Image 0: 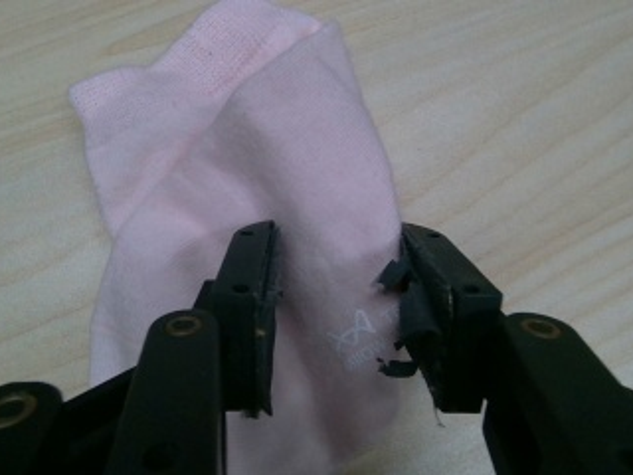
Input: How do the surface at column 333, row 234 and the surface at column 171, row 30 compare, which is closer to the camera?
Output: The surface at column 333, row 234
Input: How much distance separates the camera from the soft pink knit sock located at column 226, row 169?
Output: 10.0 cm
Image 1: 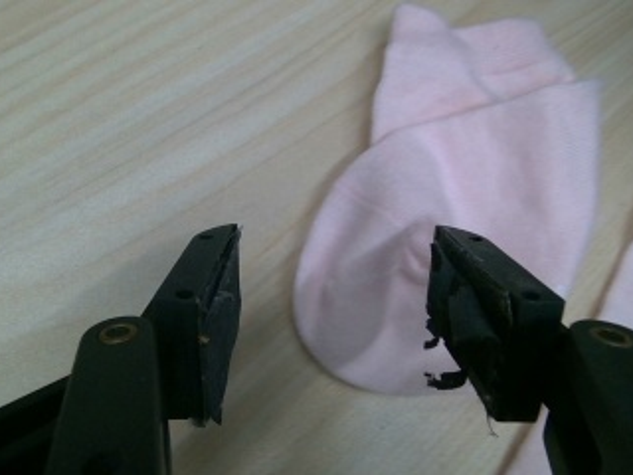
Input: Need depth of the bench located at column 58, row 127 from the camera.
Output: 12.1 cm
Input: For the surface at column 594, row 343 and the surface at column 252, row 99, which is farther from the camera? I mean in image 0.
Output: The surface at column 594, row 343
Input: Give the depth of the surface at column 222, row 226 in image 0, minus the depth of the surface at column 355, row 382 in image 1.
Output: -2.4 cm
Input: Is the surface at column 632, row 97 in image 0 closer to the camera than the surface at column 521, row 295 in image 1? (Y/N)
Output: N
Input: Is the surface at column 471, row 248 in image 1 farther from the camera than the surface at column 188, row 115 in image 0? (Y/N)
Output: N
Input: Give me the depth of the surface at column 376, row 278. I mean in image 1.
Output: 12.9 cm
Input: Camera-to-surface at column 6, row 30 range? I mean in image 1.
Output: 12.5 cm
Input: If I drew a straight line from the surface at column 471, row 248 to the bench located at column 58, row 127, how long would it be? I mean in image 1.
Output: 11.7 cm
